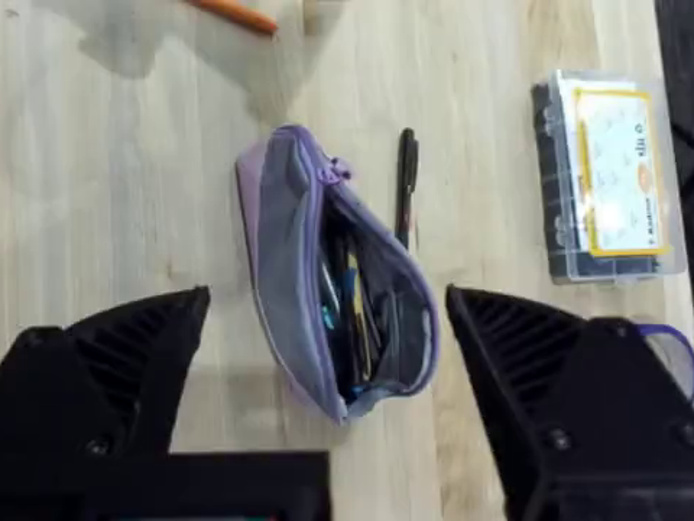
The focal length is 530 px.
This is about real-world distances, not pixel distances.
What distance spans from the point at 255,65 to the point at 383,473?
35.3 centimetres

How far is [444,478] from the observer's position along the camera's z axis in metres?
0.457

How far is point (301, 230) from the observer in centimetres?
34.1

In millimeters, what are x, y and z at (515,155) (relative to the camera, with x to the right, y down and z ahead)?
(160, -100, 512)

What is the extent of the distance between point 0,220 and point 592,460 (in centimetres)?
39.2

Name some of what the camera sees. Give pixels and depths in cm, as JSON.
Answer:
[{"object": "bag", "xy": [289, 246], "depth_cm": 35.6}]

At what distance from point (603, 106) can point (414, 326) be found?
301 millimetres

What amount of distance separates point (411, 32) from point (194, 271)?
0.292 metres

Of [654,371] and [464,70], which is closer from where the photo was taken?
[654,371]

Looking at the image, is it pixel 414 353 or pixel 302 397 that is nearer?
pixel 414 353

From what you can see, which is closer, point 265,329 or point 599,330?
point 599,330

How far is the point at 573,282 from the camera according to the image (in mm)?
507

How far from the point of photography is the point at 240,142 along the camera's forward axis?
0.423 meters

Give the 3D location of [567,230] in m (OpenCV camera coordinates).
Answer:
(0.198, -0.027, 0.487)

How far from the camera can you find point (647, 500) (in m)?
0.102

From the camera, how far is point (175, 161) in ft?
1.327

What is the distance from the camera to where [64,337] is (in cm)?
13.5

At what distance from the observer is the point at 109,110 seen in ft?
1.283
